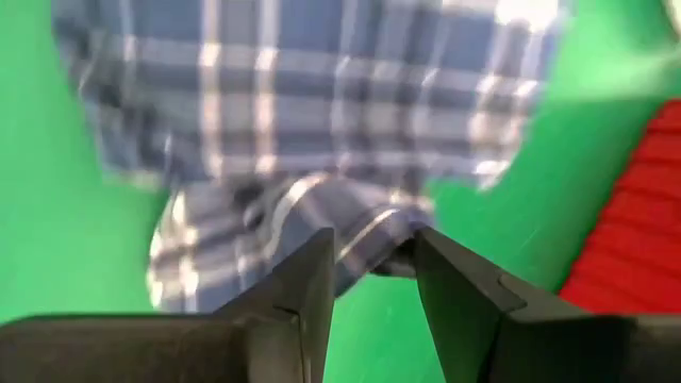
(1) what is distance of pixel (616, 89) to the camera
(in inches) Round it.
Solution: 13in
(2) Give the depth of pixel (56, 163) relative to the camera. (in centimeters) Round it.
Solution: 15cm
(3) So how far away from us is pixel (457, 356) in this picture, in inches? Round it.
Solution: 3in
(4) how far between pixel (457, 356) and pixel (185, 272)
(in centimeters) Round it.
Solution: 15cm
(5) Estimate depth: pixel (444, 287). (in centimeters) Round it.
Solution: 8cm
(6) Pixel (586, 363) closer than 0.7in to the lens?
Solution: no
